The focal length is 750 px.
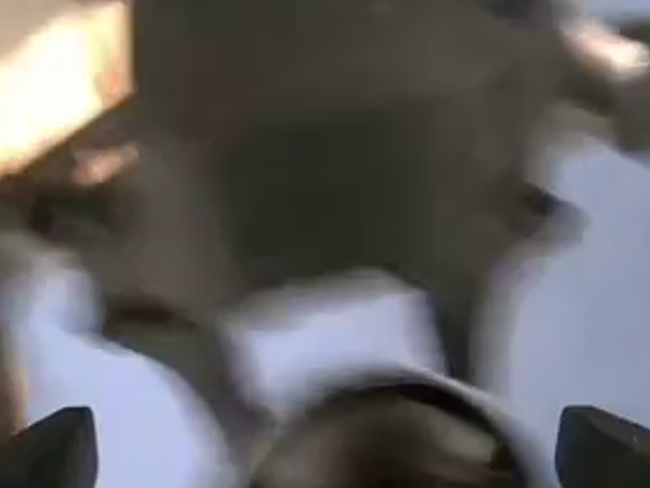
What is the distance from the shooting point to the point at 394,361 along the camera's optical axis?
39.6 centimetres

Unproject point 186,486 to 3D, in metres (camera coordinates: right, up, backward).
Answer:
(-0.079, -0.138, -0.409)

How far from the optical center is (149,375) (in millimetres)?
445

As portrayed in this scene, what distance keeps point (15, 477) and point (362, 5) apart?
0.212 feet

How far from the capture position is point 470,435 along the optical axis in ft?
0.36

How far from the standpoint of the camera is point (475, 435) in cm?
10.9

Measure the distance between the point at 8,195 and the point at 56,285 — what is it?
1.262 feet

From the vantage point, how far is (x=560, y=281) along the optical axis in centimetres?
38.3

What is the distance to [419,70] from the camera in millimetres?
91

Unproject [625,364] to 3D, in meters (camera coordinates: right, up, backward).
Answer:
(0.138, -0.056, -0.356)

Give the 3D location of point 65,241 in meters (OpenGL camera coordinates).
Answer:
(-0.053, 0.000, -0.149)

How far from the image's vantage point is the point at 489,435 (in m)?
0.11

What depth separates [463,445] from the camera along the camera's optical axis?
10.9 centimetres

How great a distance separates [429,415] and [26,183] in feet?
0.29

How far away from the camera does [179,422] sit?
1.402 feet
